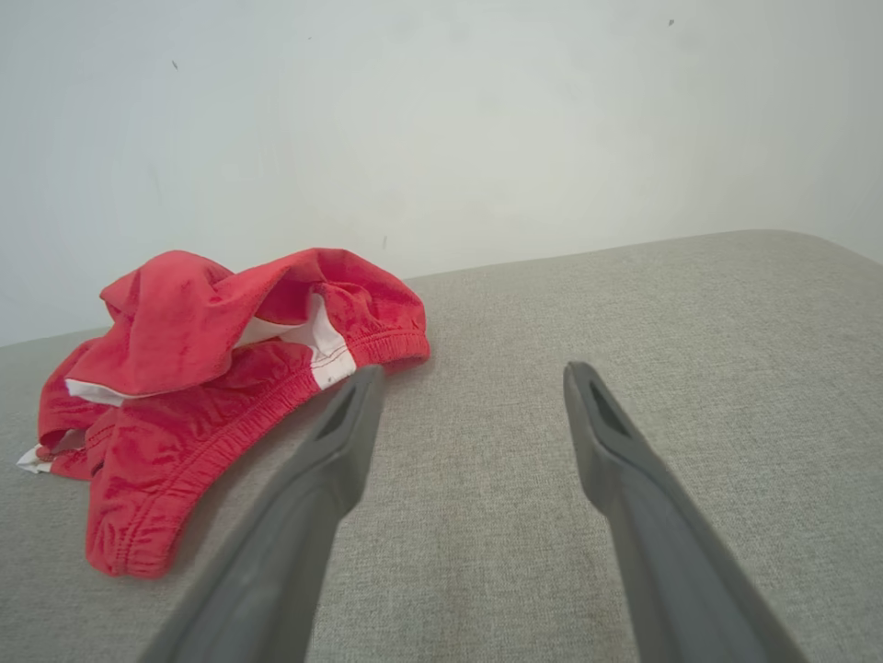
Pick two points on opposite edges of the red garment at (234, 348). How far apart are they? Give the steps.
Real size ≈ 21.4 cm
Edges: (77, 478), (350, 254)
Size in the image = sqrt((350 - 77)^2 + (478 - 254)^2) = 353 px
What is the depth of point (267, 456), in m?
0.26
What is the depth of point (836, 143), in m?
0.60
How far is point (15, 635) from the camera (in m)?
0.19
